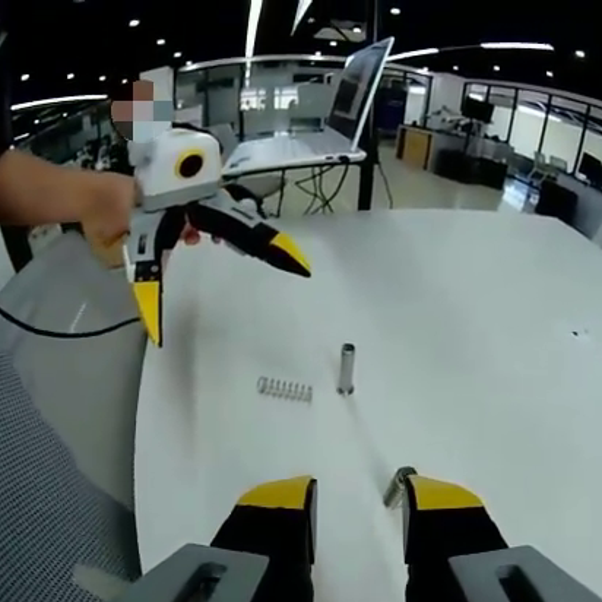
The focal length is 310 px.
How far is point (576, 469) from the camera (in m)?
0.230
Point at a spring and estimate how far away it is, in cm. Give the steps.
Pixel: (269, 386)
Edge pixels: (257, 384), (312, 394)
Apparent size = √((312 − 257)² + (394 − 384)²) = 56 px
Physical size ≈ 5.5 cm
Depth = focal length × physical size / apparent size = 310 × 5.5 / 56 = 30.4 cm
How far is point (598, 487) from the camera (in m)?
0.212
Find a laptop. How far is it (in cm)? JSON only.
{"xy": [333, 145], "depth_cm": 54.3}
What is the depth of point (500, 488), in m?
0.223
